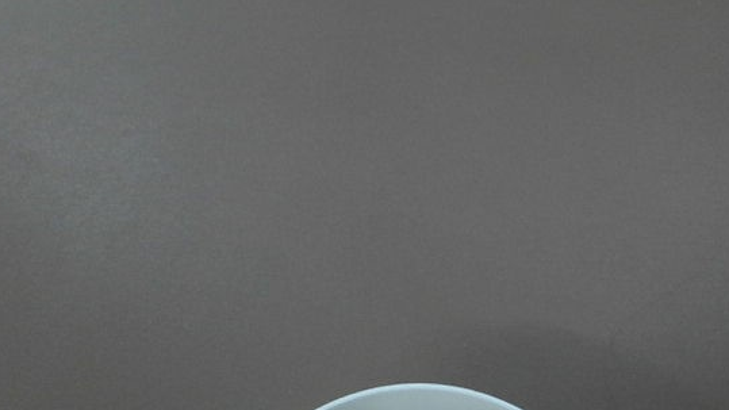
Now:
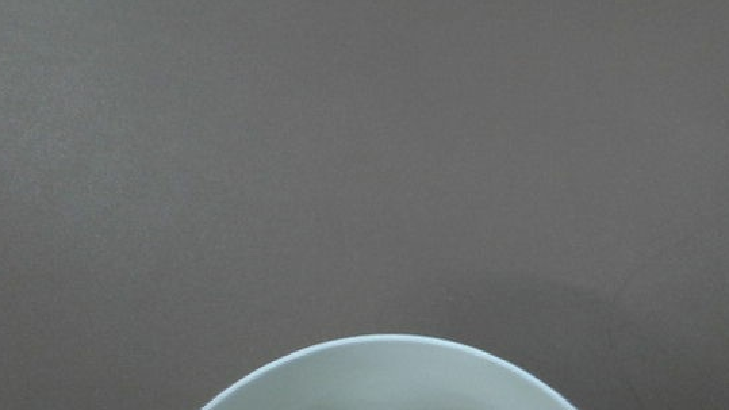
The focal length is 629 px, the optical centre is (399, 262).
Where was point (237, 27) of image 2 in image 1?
[272, 100]
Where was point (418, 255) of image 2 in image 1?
[436, 305]
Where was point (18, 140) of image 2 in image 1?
[82, 204]
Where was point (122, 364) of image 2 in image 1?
[178, 405]
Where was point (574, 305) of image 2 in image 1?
[574, 350]
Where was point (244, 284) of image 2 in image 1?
[283, 333]
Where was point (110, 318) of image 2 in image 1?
[167, 364]
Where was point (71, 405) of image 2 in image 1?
out of view
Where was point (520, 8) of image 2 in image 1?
[523, 80]
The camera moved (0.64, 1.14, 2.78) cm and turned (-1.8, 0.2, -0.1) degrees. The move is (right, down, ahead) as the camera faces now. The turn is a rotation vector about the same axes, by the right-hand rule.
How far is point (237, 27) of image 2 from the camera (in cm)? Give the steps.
Match in image 1: (272, 100)
Lens distortion: small
Corrected for the turn = (272, 100) rotated by (1.8, -0.2, 0.1) degrees = (269, 78)
Disparity in y = 78 - 27 = 51 px
Pixels from centre = 78 - 262 = -184 px
Depth = (focal length * move down - pixels from centre * move ahead) / disparity = (629 * 1.14 - (-184) * 2.78) / 51 = (717.06 - (-511.52)) / 51 = 1228.58 / 51 = 24.1 cm
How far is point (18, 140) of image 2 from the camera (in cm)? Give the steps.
Match in image 1: (82, 204)
Lens distortion: small
Corrected for the turn = (82, 204) rotated by (1.8, -0.2, 0.1) degrees = (78, 183)
Disparity in x = 78 - 18 = 60 px
Pixels from centre = 78 - 399 = -321 px
Depth = (focal length * move right - pixels from centre * move ahead) / disparity = (629 * 0.64 - (-321) * 2.78) / 60 = (402.56 - (-892.38)) / 60 = 1294.94 / 60 = 21.6 cm
